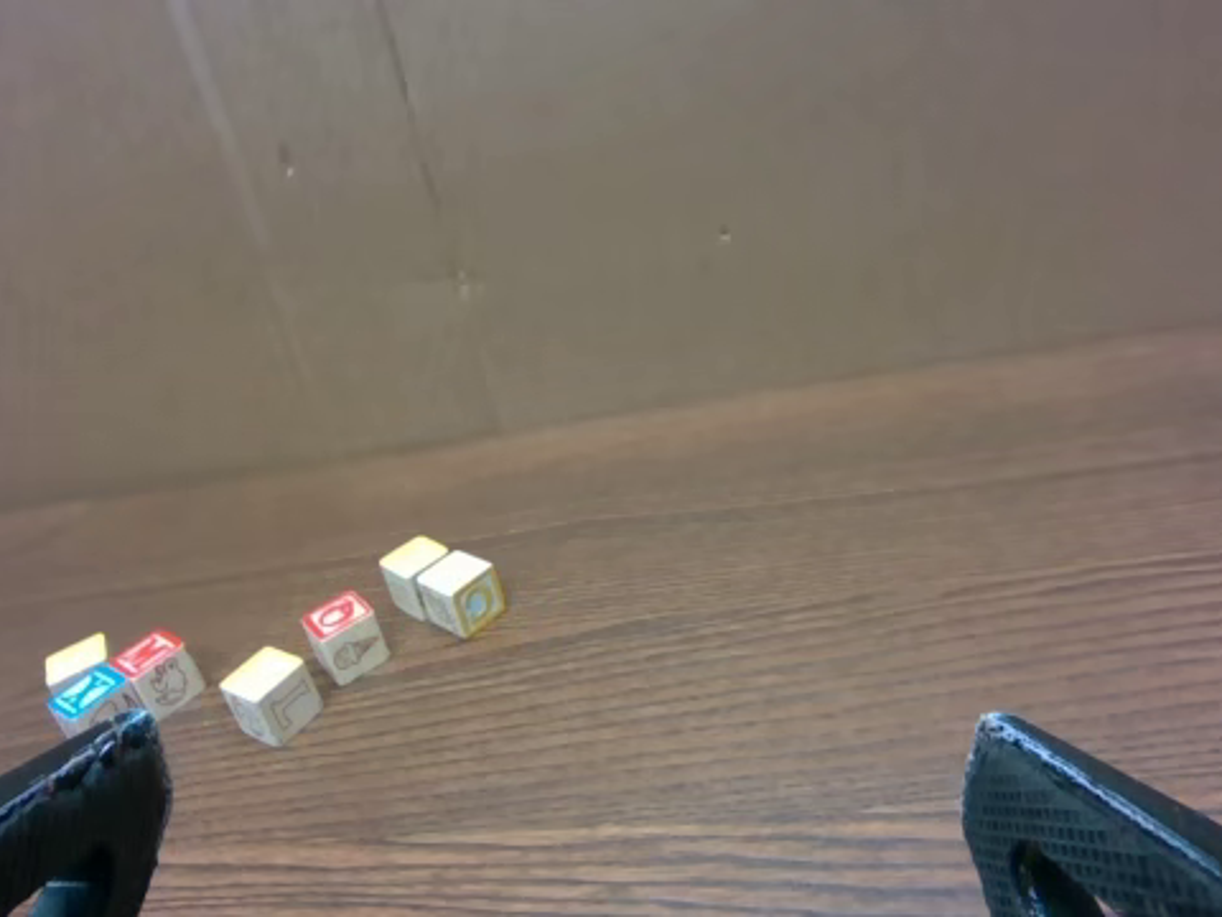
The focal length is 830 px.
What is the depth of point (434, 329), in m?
0.628
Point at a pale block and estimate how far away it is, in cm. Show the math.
Pixel: (271, 691)
Endpoints: (247, 663), (299, 729)
Apparent size = √((299 - 247)² + (729 - 663)²) = 84 px
Physical size ≈ 4.0 cm
Distance = focal length · physical size / apparent size = 830 · 4.0 / 84 = 39.5 cm
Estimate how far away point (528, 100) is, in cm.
54.8
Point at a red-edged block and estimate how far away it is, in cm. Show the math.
Pixel: (156, 663)
Endpoints: (138, 642), (186, 701)
Apparent size = √((186 - 138)² + (701 - 642)²) = 76 px
Physical size ≈ 4.0 cm
Distance = focal length · physical size / apparent size = 830 · 4.0 / 76 = 43.7 cm
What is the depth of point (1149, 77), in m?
0.497
